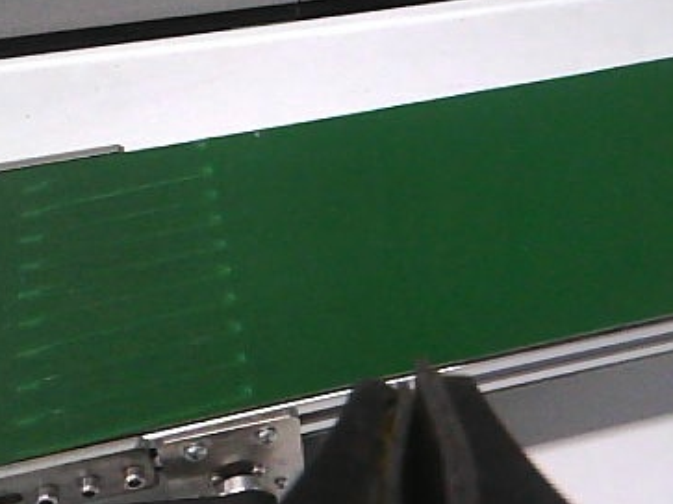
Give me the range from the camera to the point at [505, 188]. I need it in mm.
388 mm
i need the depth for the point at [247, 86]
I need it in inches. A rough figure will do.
22 in
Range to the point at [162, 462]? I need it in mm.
323 mm
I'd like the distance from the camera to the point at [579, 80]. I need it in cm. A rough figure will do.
43 cm
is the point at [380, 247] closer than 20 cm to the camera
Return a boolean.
false
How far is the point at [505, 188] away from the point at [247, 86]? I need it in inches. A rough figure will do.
9 in
